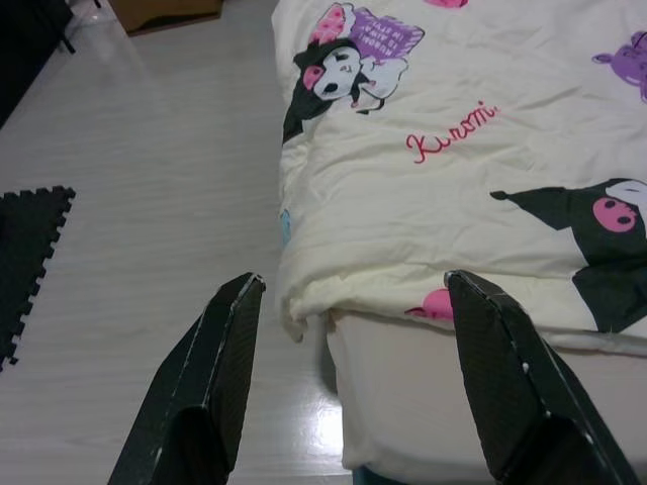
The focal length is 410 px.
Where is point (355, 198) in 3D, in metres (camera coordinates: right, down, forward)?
(0.030, -0.053, 0.466)

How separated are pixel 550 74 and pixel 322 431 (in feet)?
2.205

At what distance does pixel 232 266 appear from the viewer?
945 millimetres

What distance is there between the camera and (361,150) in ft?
1.605

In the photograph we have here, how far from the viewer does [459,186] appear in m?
0.446

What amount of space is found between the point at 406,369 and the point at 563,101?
0.373 m

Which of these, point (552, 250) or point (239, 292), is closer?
point (239, 292)

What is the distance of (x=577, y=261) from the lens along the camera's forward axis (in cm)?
40.0

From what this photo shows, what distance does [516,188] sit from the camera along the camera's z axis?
43.7 cm

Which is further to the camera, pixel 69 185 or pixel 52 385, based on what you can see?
pixel 69 185

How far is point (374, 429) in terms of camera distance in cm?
40.0

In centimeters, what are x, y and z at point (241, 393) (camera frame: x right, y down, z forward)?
(-1.9, 3.2, 8.8)

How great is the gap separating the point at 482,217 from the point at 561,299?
0.106 metres

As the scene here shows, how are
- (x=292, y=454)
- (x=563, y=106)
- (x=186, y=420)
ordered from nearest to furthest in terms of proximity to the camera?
1. (x=186, y=420)
2. (x=563, y=106)
3. (x=292, y=454)

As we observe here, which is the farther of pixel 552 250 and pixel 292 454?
pixel 292 454

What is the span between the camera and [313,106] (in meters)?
0.571

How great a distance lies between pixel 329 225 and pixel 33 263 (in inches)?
35.55

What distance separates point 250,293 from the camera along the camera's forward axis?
0.100m

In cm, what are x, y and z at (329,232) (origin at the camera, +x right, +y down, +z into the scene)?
(0.0, -1.4, 46.0)

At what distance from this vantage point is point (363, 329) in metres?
0.437

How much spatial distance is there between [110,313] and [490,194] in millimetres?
835

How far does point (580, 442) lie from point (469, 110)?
0.501 m

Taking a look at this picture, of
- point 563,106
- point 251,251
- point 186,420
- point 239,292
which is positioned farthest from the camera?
point 251,251
